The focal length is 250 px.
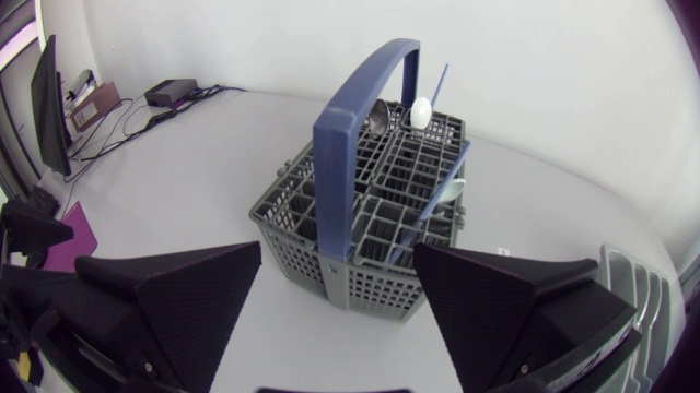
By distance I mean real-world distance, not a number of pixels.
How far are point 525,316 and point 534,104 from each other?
0.50m

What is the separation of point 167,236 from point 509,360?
39.9 cm

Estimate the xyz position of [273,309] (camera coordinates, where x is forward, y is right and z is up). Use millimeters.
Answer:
(235, -70, -134)

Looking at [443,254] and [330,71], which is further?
[330,71]

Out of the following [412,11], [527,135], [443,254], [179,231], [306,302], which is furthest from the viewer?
[527,135]

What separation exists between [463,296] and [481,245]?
264mm

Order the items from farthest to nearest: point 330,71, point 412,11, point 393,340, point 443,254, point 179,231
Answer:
point 330,71 → point 412,11 → point 179,231 → point 393,340 → point 443,254

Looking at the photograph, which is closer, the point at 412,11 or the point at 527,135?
the point at 412,11

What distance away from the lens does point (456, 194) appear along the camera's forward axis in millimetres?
184

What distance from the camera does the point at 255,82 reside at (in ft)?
2.10

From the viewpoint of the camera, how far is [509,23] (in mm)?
286

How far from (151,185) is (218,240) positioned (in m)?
0.23

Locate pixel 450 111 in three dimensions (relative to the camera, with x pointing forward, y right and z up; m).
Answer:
(0.462, 0.226, 0.149)

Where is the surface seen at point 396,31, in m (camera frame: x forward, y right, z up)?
(0.400, 0.107, 0.291)

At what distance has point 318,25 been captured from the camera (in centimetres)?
45.5

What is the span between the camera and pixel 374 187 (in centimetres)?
19.9

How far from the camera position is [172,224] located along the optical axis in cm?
31.8

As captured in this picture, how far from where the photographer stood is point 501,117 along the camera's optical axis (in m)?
0.41

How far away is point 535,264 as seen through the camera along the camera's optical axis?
4.8 cm

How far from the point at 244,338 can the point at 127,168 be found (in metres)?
0.50

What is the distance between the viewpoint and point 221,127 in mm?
516

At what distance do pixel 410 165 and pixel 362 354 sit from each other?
0.19 meters

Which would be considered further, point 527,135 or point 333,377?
point 527,135
